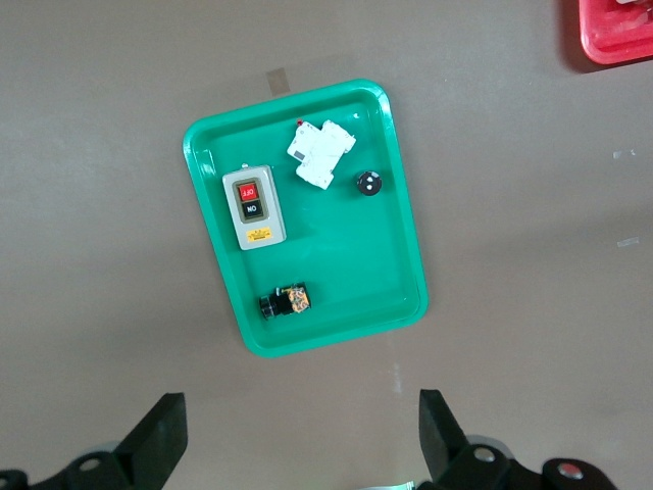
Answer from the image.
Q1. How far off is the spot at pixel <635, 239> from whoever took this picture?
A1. 56.2 centimetres

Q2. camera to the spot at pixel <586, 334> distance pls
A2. 59.4 centimetres

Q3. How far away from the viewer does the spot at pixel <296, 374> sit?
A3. 59.7 centimetres

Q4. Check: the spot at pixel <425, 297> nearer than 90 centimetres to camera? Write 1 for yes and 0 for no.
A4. 1

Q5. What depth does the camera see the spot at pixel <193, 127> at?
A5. 49.1 centimetres

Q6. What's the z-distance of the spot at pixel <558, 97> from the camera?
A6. 51.5 centimetres

